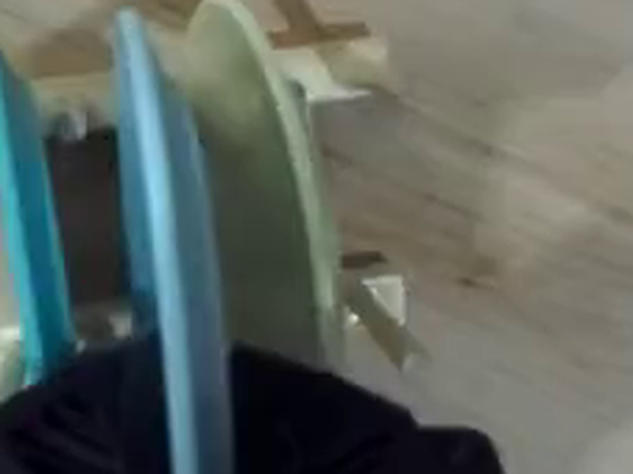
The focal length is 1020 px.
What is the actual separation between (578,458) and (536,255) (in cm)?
7.1

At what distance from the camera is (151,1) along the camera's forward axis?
29.0cm

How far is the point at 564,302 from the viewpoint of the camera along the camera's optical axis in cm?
33.1

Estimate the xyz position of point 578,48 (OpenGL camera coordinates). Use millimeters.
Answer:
(76, 55, -316)

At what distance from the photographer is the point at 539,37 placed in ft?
1.027

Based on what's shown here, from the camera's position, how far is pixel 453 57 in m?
0.309

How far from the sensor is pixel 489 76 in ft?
1.025

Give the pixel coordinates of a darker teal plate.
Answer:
(15, 196)

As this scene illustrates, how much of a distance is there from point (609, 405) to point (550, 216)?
0.067m

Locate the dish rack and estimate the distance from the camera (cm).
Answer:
[336,76], 26.6 cm

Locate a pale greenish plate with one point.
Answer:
(277, 157)

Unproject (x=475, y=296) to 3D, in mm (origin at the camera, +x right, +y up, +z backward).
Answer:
(48, -19, -325)

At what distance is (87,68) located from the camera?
0.950 feet

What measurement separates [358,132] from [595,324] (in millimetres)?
99

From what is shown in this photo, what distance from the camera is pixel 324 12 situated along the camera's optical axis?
11.80 inches

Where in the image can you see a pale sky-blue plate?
(174, 224)

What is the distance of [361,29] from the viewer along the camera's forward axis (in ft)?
0.979
